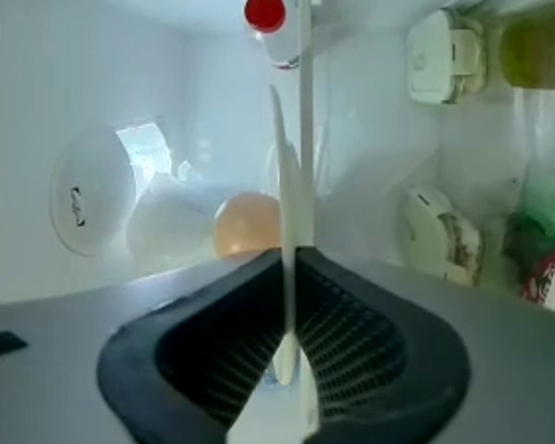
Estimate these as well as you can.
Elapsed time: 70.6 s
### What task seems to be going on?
The gripper seems to be reaching into a fridge to pick up or place something.

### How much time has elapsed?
The elapsed time is 70.6 s.

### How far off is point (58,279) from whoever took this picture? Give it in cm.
24.4

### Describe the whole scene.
A dark gripper with two ribbed fingers reaches into a pale, white-walled space that looks like the inside of a fridge. Clear containers with white latching lids are on the right, and a rounded orange item and a bottle with a coloured cap are near the middle. A bright reflection shows on the left.

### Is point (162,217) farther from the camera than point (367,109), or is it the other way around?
point (367,109)

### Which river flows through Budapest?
The Danube

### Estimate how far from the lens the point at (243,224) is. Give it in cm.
14.1

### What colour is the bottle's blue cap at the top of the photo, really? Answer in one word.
Red

